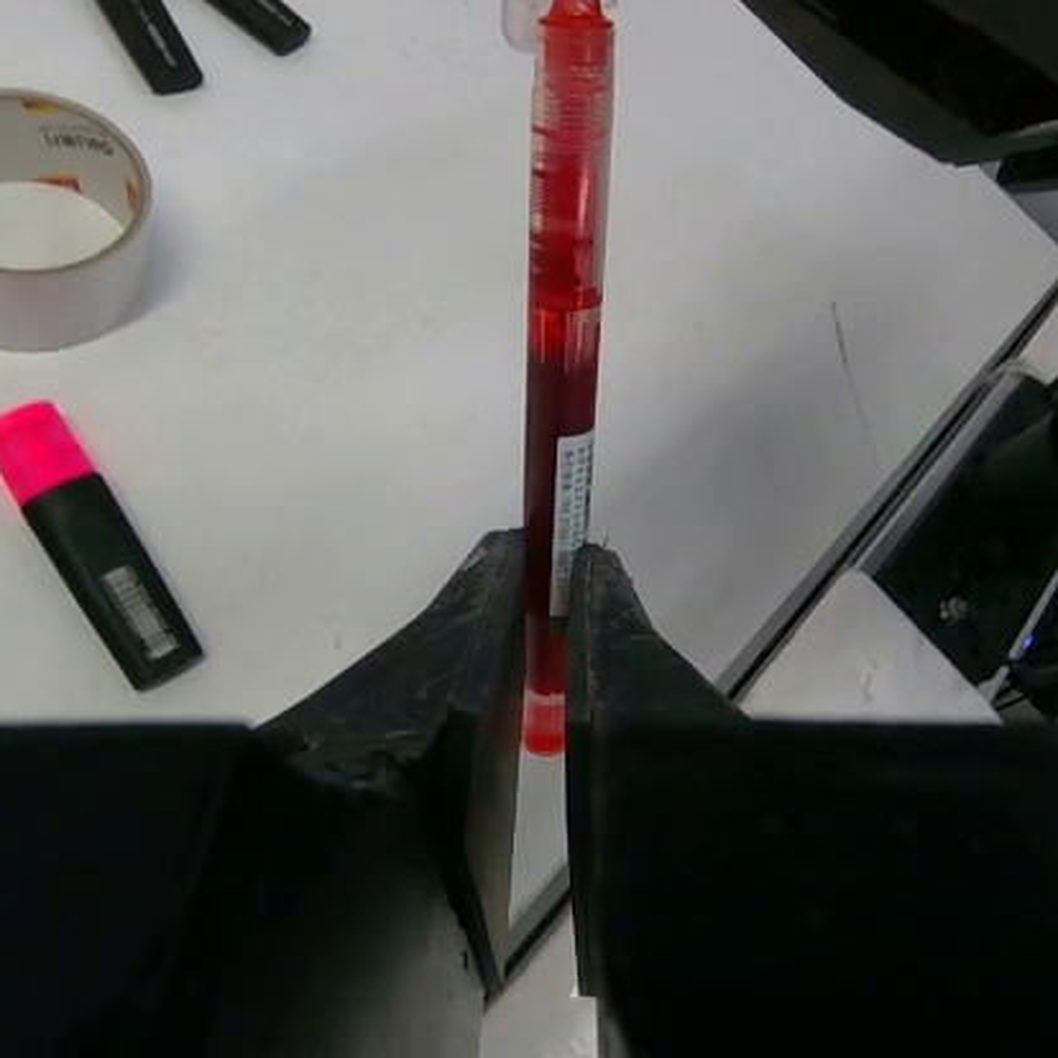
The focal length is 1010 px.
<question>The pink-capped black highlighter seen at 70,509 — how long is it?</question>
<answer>106 mm</answer>
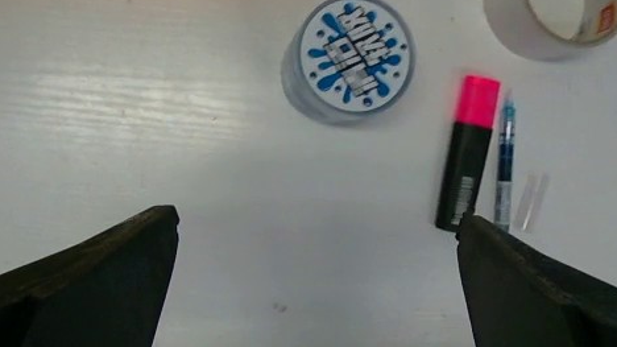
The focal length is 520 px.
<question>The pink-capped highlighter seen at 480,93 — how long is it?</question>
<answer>103 mm</answer>
